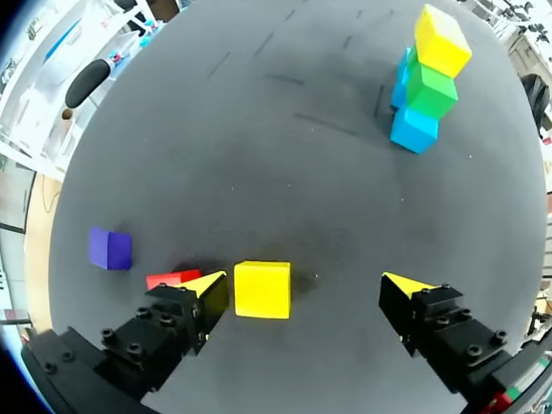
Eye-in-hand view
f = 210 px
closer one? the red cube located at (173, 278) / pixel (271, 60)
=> The red cube located at (173, 278) is closest.
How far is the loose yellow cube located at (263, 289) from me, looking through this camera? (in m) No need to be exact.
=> 0.11 metres.
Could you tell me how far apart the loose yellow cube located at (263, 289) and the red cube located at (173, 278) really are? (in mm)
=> 59 millimetres
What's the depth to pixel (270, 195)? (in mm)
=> It's about 151 millimetres away.
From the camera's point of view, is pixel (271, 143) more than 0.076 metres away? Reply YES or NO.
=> YES
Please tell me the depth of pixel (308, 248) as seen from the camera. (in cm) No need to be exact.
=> I'd say 14 centimetres.
